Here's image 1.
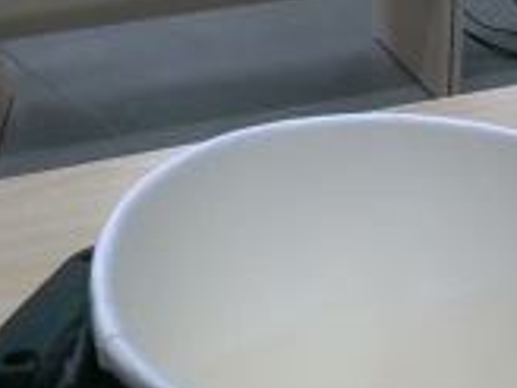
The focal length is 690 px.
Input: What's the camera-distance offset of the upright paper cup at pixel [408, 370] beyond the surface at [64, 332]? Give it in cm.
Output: roughly 3.3 cm
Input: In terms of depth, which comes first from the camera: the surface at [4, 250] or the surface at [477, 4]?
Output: the surface at [4, 250]
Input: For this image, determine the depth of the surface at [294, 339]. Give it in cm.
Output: roughly 10.4 cm
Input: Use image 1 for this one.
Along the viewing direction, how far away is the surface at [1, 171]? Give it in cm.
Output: roughly 161.4 cm
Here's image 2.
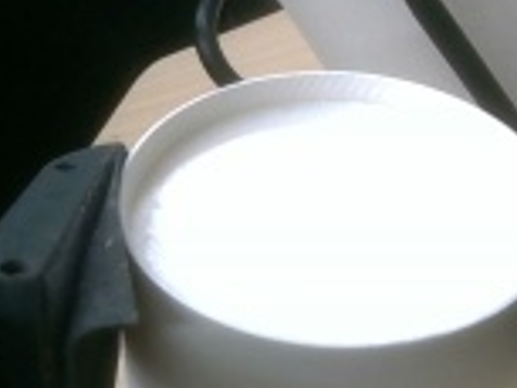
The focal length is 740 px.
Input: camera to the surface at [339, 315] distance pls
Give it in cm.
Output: roughly 7.5 cm
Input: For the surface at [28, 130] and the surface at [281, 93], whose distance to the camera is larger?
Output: the surface at [28, 130]
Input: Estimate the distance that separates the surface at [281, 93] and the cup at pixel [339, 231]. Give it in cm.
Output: roughly 3.1 cm
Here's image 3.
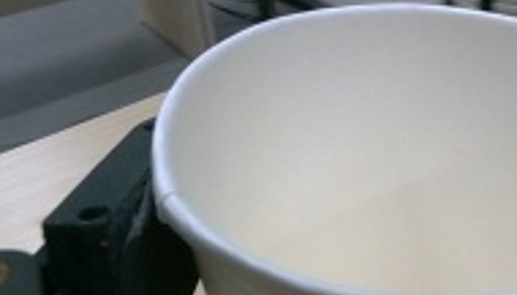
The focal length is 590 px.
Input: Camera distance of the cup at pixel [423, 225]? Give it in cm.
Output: roughly 10.9 cm
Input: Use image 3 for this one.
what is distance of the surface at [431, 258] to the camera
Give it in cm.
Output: roughly 11.2 cm
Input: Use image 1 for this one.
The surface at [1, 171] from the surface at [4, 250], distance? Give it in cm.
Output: roughly 143.9 cm
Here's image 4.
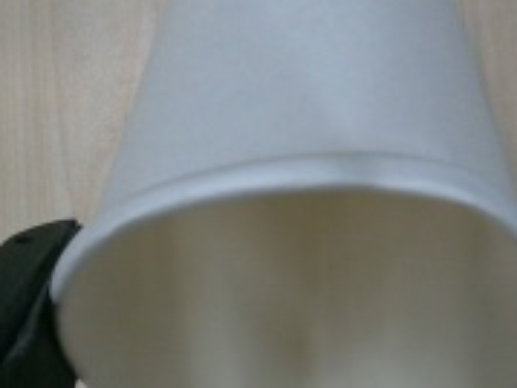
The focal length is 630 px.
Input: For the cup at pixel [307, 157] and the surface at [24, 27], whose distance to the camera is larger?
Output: the surface at [24, 27]
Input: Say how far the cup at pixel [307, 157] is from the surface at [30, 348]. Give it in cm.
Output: roughly 3.8 cm
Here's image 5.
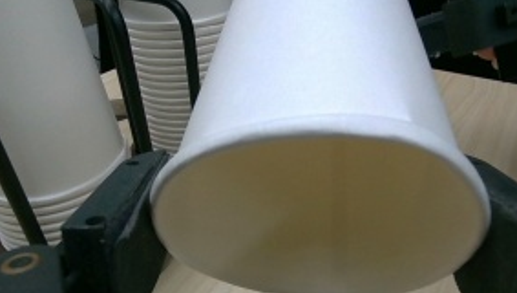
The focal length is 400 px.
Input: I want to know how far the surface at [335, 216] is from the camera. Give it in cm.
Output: roughly 6.5 cm
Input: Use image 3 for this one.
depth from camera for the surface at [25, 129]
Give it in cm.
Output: roughly 165.8 cm
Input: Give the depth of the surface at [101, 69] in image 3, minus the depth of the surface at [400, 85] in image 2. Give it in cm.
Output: 179.1 cm
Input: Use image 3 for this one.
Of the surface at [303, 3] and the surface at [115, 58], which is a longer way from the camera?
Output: the surface at [115, 58]
